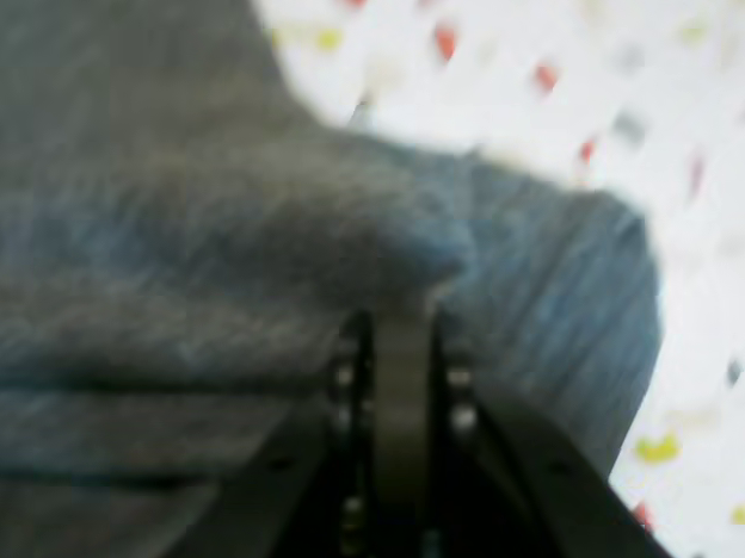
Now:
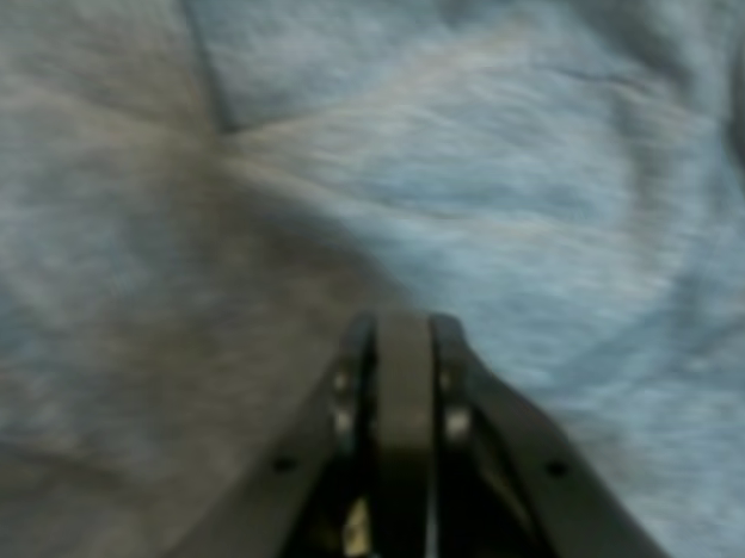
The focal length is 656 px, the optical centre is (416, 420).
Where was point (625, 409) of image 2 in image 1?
out of view
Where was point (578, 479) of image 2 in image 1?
on the gripper
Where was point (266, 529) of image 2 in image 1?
on the gripper
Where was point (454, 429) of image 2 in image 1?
on the gripper
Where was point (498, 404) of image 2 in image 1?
on the gripper
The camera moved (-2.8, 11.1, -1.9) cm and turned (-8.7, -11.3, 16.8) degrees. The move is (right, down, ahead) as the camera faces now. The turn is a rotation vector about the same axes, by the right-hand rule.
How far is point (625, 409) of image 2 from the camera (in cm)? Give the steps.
In image 1: out of view, so can't triangulate
Depth by eye: about 18.4 cm
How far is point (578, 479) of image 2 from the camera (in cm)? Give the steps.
In image 1: it moves with the camera, so can't triangulate
Depth by eye: about 8.1 cm
